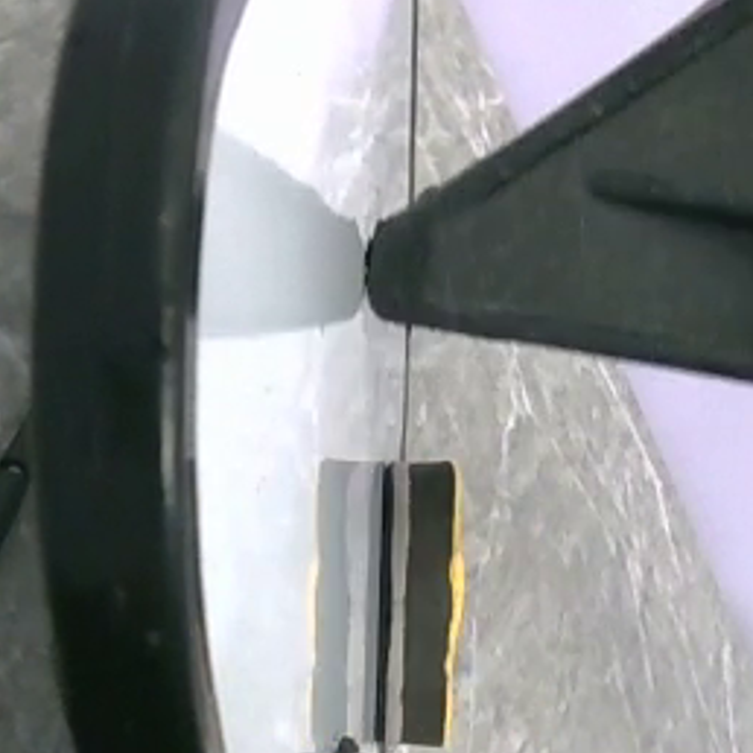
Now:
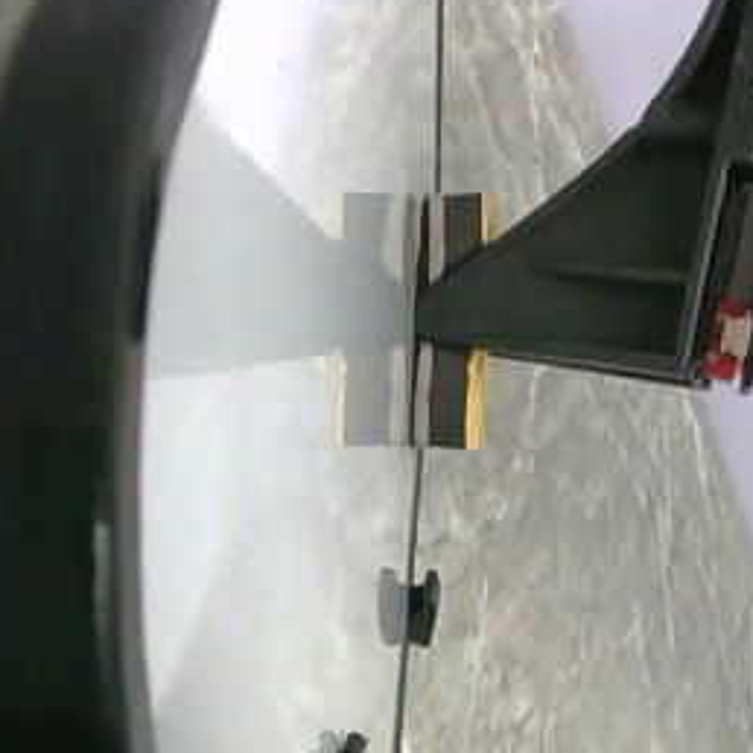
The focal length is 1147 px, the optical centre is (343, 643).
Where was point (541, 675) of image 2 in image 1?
[531, 711]
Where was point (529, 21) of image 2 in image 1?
[477, 113]
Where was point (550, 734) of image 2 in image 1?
out of view
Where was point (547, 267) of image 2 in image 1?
moved
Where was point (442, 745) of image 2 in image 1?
out of view
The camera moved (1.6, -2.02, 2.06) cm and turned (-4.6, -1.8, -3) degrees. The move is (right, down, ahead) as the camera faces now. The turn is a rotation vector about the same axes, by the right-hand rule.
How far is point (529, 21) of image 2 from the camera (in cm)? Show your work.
Match in image 1: (477, 113)
Lens distortion: small
Corrected for the turn = (477, 113) rotated by (4.6, 1.8, 3) degrees = (551, 3)
Parallax in x = 551 − 529 = 22 px
Pixels from centre = 551 − 343 = 208 px
Depth = (focal length × move right − pixels from centre × move ahead) ÷ parallax = (1147 × 1.6 − 208 × 2.06) ÷ 22 = (1835.2 − 428.48) ÷ 22 = 1406.72 ÷ 22 = 63.9 cm
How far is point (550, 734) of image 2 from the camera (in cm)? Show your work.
Match in image 1: out of view, so can't triangulate
Depth ≈ 52.0 cm
